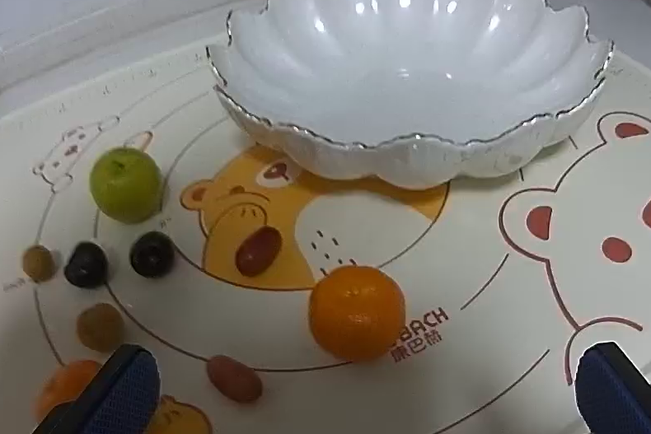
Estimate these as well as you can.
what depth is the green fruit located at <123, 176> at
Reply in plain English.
From the viewpoint of this photo, the green fruit located at <123, 176> is 28.9 cm away.
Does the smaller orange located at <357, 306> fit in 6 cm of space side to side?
Yes.
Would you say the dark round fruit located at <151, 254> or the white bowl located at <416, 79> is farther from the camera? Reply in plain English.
As for the dark round fruit located at <151, 254> and the white bowl located at <416, 79>, the farther away is the white bowl.
